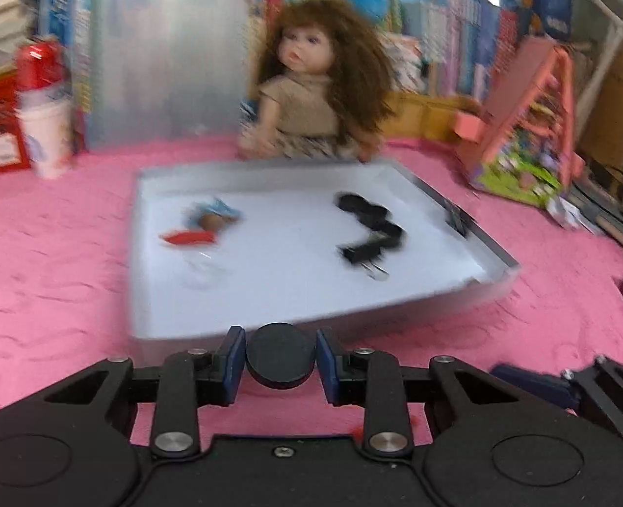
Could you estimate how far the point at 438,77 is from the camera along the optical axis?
585 millimetres

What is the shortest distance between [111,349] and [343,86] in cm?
38.8

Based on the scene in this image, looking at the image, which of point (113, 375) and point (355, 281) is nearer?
point (113, 375)

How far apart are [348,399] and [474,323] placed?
205mm

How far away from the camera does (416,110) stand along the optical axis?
58.9cm

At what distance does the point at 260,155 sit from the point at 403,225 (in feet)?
0.614

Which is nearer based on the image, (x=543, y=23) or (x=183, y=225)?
(x=183, y=225)

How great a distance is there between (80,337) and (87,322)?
14 millimetres

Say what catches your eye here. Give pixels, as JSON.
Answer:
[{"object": "black disc", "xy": [281, 356]}]

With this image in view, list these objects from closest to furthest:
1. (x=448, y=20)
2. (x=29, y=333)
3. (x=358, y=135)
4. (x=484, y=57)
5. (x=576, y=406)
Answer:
(x=576, y=406) → (x=29, y=333) → (x=358, y=135) → (x=448, y=20) → (x=484, y=57)

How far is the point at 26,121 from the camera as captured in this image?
0.326 m

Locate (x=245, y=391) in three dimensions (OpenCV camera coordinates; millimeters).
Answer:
(-37, 79, 197)

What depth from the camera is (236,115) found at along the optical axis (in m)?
0.500

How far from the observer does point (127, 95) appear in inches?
17.07

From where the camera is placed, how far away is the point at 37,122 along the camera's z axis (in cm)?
33.1

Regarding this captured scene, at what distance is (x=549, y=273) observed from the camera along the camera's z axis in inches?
13.47

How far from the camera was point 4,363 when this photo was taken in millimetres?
169

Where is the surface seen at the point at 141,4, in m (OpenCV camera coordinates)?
(-0.227, -0.343, 0.378)
